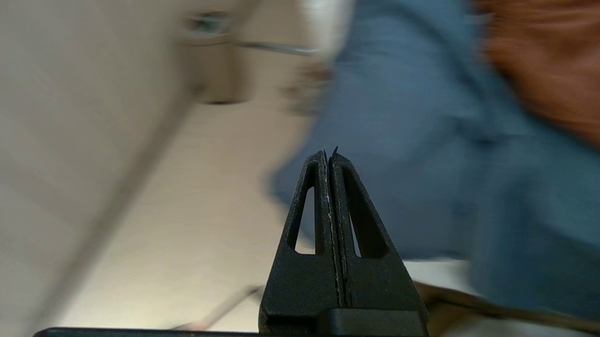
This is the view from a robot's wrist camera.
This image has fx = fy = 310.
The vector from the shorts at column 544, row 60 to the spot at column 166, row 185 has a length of 49.7 inches.
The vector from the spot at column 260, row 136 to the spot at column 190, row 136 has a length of 13.0 inches.
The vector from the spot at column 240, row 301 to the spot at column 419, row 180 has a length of 33.0 inches.
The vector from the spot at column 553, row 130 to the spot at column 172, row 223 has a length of 45.8 inches.
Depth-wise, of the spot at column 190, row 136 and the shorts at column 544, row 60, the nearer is the shorts at column 544, row 60.
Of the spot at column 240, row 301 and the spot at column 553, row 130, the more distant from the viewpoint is the spot at column 240, row 301.
